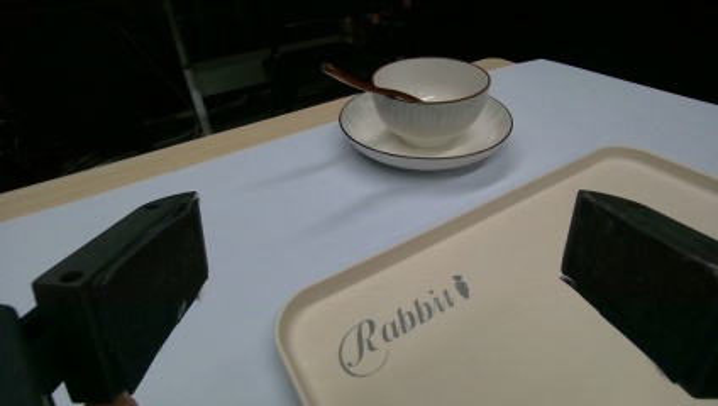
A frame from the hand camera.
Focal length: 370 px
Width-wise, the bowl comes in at 102mm.
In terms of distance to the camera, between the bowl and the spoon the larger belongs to the bowl.
